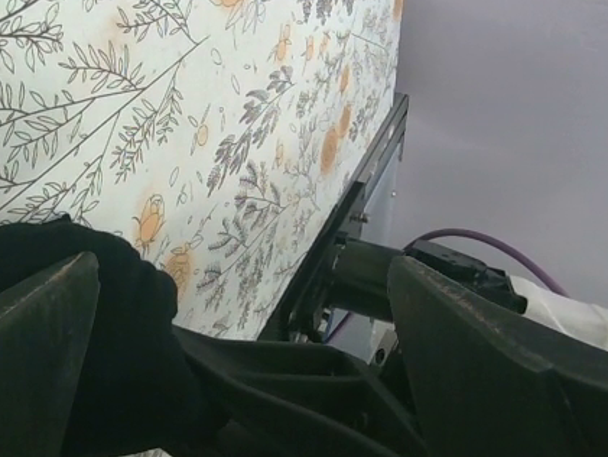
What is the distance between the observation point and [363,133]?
536 millimetres

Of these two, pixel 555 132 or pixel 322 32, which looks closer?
pixel 322 32

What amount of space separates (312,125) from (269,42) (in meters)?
0.107

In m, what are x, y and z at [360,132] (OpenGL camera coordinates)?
(0.050, 0.088, -0.521)

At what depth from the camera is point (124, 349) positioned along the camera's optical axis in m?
0.156

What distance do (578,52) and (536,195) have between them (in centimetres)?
18.0

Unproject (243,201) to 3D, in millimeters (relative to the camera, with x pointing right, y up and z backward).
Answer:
(-32, 14, -299)

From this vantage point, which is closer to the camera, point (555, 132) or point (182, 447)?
point (182, 447)

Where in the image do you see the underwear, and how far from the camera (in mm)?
(130,300), 159 mm

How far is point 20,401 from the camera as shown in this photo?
0.326 ft

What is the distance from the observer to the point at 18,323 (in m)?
0.098

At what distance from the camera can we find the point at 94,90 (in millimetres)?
167

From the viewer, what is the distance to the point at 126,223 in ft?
0.658

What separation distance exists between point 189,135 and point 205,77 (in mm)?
25

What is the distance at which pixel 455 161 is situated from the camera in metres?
0.724

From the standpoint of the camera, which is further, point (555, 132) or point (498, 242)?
point (498, 242)

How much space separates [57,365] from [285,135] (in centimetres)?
23.9

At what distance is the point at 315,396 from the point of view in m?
0.192
